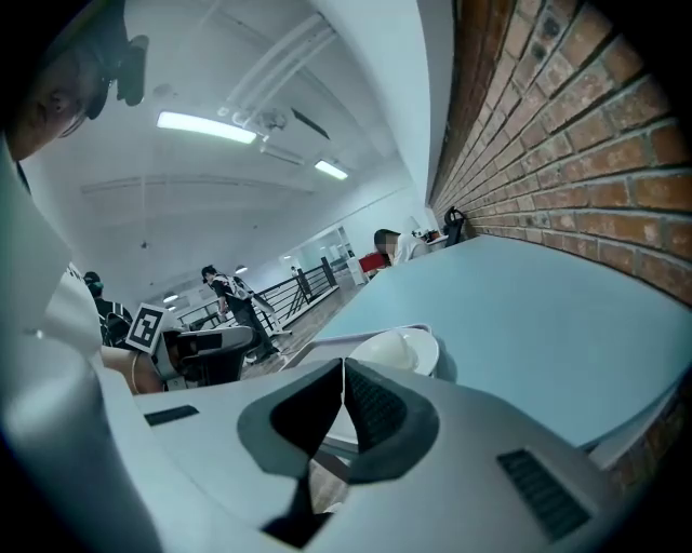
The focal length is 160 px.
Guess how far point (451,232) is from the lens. 133 centimeters
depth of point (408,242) 134 centimeters
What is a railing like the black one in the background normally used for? It is normally used to stop people from falling over an edge.
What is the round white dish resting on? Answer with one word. Tray
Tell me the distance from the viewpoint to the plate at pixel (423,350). 24 centimeters
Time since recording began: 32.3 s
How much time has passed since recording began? 32.3 s have passed since recording began.
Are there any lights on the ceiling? Yes, there are lights on the ceiling.
